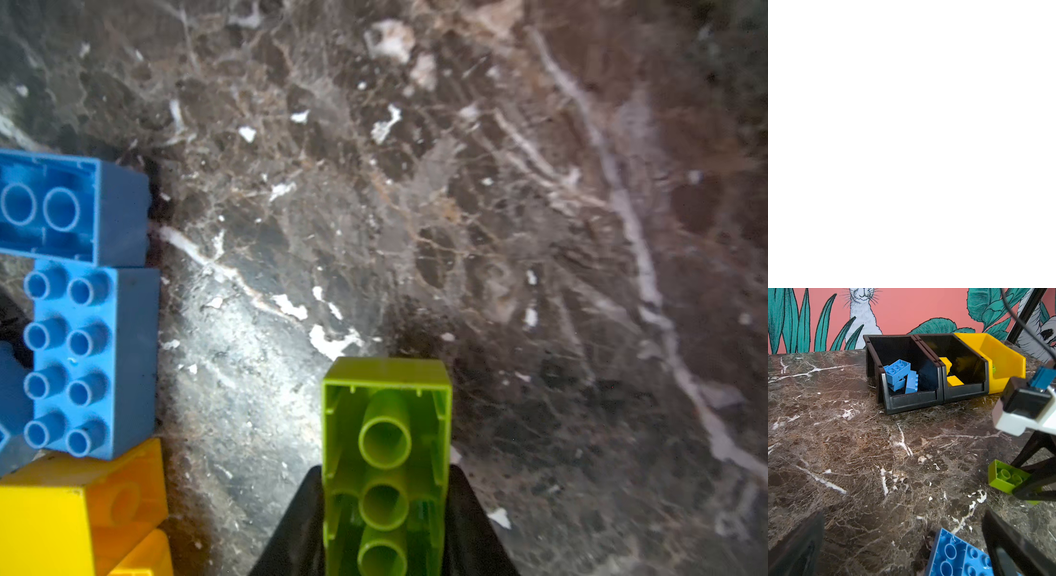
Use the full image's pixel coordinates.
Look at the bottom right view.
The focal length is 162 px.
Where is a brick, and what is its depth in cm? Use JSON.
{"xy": [1004, 479], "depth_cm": 22.1}
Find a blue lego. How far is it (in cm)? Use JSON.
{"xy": [957, 557], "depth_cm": 17.4}
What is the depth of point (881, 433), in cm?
29.1
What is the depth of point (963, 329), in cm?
62.0
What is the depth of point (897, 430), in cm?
29.9
